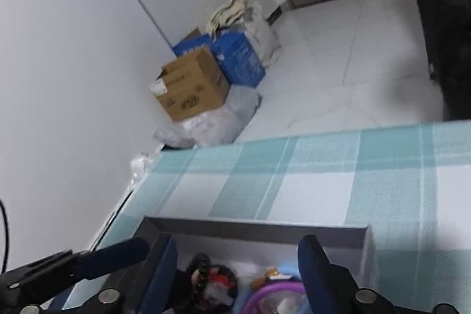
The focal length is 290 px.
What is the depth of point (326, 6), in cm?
193.3
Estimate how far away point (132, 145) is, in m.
1.16
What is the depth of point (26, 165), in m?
0.80
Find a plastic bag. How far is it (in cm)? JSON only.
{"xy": [211, 127], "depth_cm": 109.1}
